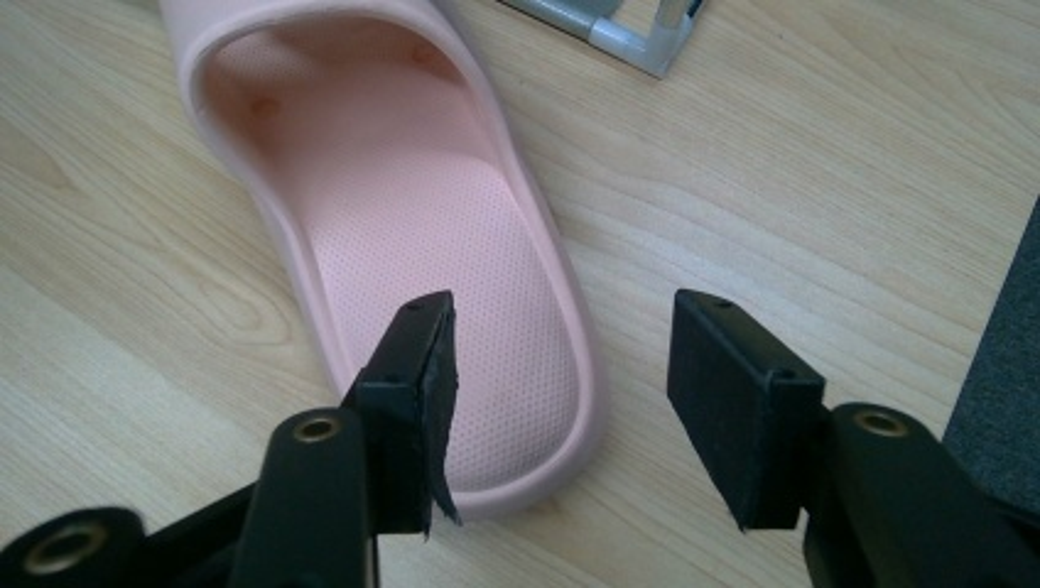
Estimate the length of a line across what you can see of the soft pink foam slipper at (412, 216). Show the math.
Actual span ≈ 8.3 cm
Edge pixels: (294, 280), (519, 160)
Span in the image = sqrt((519 - 294)^2 + (280 - 160)^2) = 255 px
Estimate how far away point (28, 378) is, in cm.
19.8
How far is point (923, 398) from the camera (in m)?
0.188
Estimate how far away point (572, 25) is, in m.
0.227
